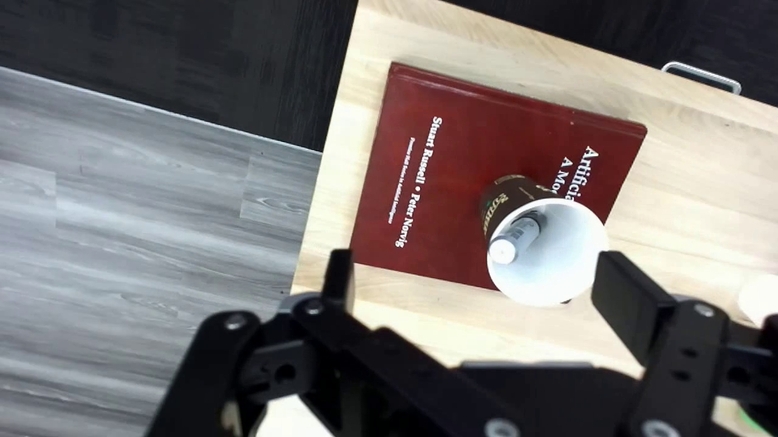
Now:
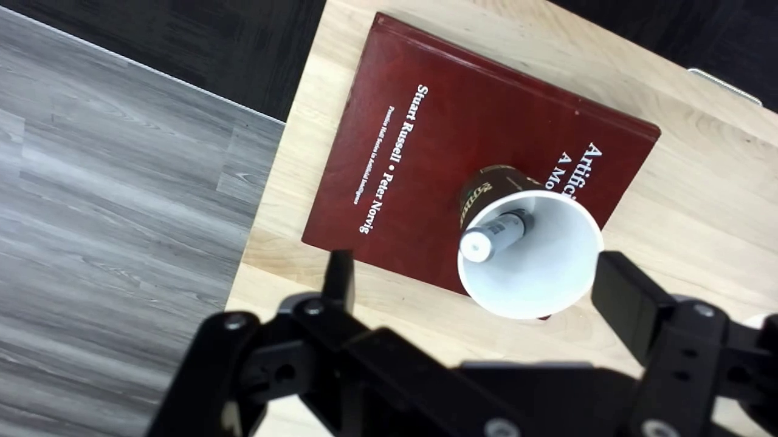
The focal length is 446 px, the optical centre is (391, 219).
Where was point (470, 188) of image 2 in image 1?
[488, 199]
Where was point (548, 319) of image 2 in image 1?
[569, 302]
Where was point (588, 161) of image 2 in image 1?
[587, 162]
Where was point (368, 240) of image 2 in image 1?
[404, 252]
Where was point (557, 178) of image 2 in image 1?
[561, 180]
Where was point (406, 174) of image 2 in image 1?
[431, 192]
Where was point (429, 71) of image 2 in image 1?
[441, 105]
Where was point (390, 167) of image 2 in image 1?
[416, 188]
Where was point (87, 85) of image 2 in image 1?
[109, 134]
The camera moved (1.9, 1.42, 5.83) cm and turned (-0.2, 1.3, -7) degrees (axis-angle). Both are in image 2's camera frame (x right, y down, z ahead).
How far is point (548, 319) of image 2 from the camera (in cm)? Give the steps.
In image 1: (569, 302)
Lens distortion: small
Corrected for the turn = (569, 302) rotated by (0.2, -1.3, 7) degrees = (546, 320)
Shift in x = 546 − 548 = -2 px, too small to triangulate
Estimated depth ≈ 46.1 cm
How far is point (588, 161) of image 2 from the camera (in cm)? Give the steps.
In image 1: (587, 162)
Lens distortion: small
Corrected for the turn = (587, 162) rotated by (0.2, -1.3, 7) degrees = (581, 184)
Shift in y = 184 − 161 = 23 px
Pixels from centre = 184 − 219 = -35 px
Depth = (focal length × move down − pixels from centre × move ahead) ÷ shift = (446 × 1.42 − (-35) × 5.83) ÷ 23 = (633.32 − (-204.05)) ÷ 23 = 837.37 ÷ 23 = 36.4 cm
